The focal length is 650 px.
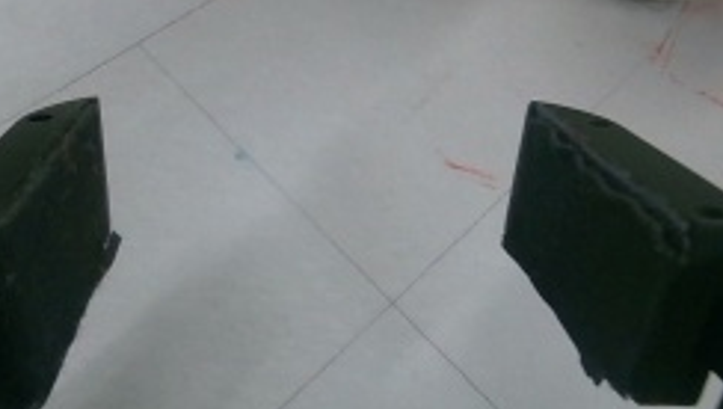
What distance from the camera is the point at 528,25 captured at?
0.647 ft

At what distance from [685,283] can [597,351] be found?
1.8 cm

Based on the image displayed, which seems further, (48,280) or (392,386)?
(392,386)

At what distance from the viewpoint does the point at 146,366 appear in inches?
5.03

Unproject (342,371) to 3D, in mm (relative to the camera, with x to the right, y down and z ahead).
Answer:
(-5, 36, 138)

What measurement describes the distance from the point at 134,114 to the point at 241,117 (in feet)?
0.087

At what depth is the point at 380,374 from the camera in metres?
0.140

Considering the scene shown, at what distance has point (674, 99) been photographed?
0.194 m

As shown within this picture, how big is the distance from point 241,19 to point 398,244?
7.6 cm

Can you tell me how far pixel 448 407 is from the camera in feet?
0.459

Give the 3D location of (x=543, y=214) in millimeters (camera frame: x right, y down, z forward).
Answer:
(27, 2, 104)

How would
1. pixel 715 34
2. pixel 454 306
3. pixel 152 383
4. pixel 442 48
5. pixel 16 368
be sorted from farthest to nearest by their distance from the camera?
pixel 715 34, pixel 442 48, pixel 454 306, pixel 152 383, pixel 16 368

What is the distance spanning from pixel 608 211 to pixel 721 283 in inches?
0.58

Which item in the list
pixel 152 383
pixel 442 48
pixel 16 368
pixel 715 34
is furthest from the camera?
pixel 715 34

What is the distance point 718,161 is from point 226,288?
13.6cm

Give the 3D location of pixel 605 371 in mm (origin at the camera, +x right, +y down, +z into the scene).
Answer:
(32, 22, 92)

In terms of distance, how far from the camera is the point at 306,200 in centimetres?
15.5

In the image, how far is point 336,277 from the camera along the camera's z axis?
0.147 meters

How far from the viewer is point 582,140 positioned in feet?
0.313

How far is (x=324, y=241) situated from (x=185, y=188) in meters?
0.035

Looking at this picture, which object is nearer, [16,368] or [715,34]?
[16,368]

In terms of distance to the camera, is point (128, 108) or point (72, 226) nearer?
point (72, 226)

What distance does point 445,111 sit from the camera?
17.6 centimetres
